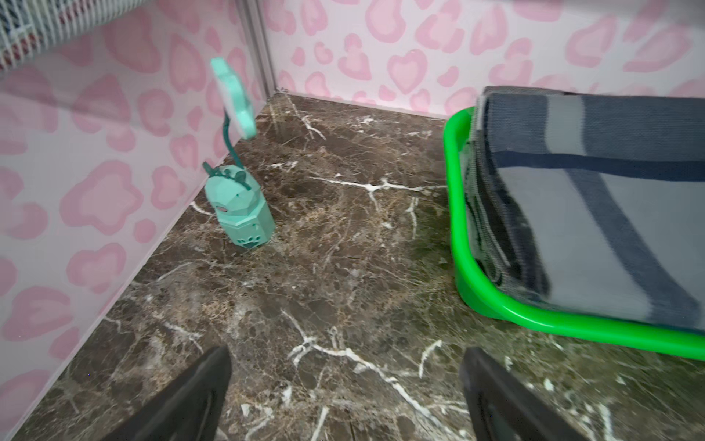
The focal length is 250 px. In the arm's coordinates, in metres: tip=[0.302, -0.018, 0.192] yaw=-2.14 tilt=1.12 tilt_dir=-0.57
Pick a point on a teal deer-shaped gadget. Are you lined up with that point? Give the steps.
Teal deer-shaped gadget: pixel (233, 192)
Spot straight below the gripper: (346, 396)
Error right in the picture ≈ -0.125 m
Error up in the picture ≈ 0.173 m
Picture right, in the arm's axes = (cos(yaw), sin(yaw)) = (cos(-2.14), sin(-2.14)) = (-0.539, -0.842)
Picture up, in the arm's axes = (-sin(yaw), cos(yaw)) = (0.842, -0.539)
Move = error right × picture right + error up × picture up = -0.125 × (-0.539, -0.842) + 0.173 × (0.842, -0.539) = (0.213, 0.012) m
New position = tip + move = (0.302, -0.018) + (0.213, 0.012) = (0.515, -0.006) m
Distance to move = √(0.213² + 0.012²) = 0.213 m
Lined up (within 0.02 m)? 0.213 ≥ 0.02, so no
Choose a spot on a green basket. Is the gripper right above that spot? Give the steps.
Green basket: pixel (500, 307)
Spot straight below the gripper: (346, 396)
Error right in the picture ≈ 0.120 m
Error up in the picture ≈ 0.048 m
Picture right, in the arm's axes = (cos(yaw), sin(yaw)) = (cos(-2.14), sin(-2.14)) = (-0.539, -0.842)
Picture up, in the arm's axes = (-sin(yaw), cos(yaw)) = (0.842, -0.539)
Move = error right × picture right + error up × picture up = 0.120 × (-0.539, -0.842) + 0.048 × (0.842, -0.539) = (-0.024, -0.127) m
New position = tip + move = (0.302, -0.018) + (-0.024, -0.127) = (0.278, -0.145) m
Distance to move = √((-0.024)² + (-0.127)²) = 0.129 m
Lined up (within 0.02 m)? 0.129 ≥ 0.02, so no
